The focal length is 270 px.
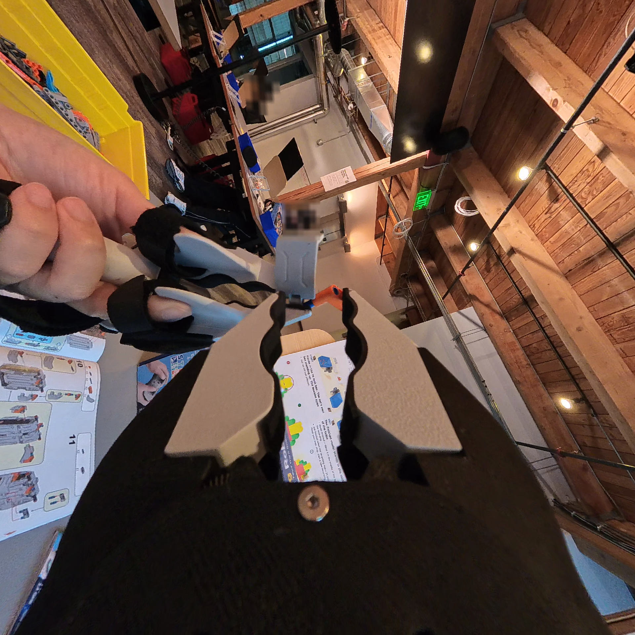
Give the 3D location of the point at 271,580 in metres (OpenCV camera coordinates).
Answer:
(-0.007, 0.041, 0.041)

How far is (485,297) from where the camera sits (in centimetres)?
408.4

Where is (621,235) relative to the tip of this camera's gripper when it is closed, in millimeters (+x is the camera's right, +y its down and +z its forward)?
(2466, -647, 2004)

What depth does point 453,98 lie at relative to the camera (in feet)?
9.466

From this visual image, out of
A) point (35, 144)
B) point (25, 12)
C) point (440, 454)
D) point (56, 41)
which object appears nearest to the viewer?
point (440, 454)

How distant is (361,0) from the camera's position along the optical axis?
4.909 m

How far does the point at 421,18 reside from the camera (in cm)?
219.2

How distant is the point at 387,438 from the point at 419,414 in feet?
0.039

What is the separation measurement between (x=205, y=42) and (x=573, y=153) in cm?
432.5

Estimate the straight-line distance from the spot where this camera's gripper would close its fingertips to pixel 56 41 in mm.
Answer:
645

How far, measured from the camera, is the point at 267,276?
0.167 metres

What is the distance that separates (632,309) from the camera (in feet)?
7.364

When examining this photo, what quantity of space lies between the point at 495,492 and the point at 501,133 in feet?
13.466

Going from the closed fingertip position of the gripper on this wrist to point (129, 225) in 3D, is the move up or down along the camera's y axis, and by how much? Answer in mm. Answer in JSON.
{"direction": "up", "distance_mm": 39}

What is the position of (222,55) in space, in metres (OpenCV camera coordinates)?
(-1.218, -3.345, 3.400)

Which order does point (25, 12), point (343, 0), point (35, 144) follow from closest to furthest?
point (35, 144) < point (25, 12) < point (343, 0)

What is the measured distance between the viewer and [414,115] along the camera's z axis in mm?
2940

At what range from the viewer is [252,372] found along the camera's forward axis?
8.4cm

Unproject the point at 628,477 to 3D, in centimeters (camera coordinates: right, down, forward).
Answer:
(324.2, 166.5, 277.4)

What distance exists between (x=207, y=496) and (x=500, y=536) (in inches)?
2.17

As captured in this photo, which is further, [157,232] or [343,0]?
[343,0]

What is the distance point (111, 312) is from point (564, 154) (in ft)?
11.614

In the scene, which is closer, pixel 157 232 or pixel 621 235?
pixel 157 232

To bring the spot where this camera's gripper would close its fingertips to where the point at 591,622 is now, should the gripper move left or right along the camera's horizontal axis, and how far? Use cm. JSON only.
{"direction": "right", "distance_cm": 4.3}

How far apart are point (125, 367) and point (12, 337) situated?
0.533 ft

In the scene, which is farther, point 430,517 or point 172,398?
point 172,398

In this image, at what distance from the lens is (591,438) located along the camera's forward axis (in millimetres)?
3089
